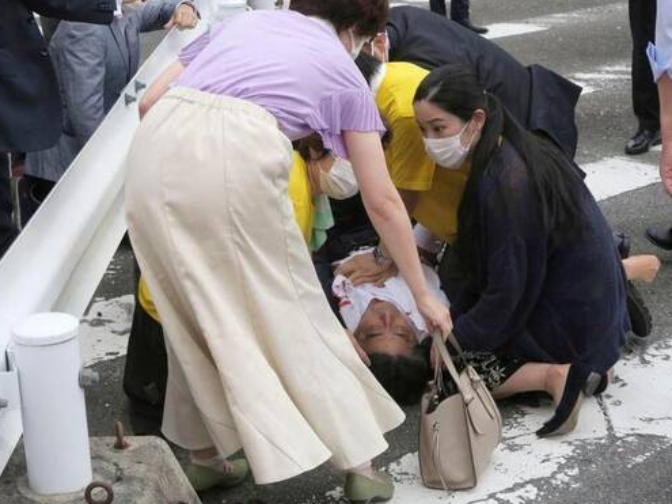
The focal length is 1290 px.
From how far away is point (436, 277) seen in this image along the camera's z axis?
4488 millimetres

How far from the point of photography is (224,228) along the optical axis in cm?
321

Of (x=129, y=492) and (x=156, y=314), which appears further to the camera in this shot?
(x=156, y=314)

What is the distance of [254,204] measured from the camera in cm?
322

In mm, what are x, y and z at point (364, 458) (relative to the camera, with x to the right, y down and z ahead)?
(75, 540, 3384)

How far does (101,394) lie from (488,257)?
136cm

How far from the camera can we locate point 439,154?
4.01m

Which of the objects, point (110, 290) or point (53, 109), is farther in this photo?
point (110, 290)

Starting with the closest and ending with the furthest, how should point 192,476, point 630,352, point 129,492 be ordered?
point 129,492 → point 192,476 → point 630,352

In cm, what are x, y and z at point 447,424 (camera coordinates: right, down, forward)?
(31, 48, 358)

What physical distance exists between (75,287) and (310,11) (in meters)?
0.99

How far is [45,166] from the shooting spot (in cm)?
494

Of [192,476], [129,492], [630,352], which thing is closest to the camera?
[129,492]

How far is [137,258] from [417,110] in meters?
1.10

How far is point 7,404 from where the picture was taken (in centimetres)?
284

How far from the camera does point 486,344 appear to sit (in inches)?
159

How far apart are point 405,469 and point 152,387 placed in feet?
2.61

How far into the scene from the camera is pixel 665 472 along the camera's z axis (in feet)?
12.1

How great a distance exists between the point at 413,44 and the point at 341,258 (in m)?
0.87

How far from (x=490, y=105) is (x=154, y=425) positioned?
1425mm

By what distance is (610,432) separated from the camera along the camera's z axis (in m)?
3.95

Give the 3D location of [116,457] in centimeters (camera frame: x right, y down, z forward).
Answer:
(-53, 49, 310)

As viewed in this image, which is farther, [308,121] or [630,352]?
[630,352]
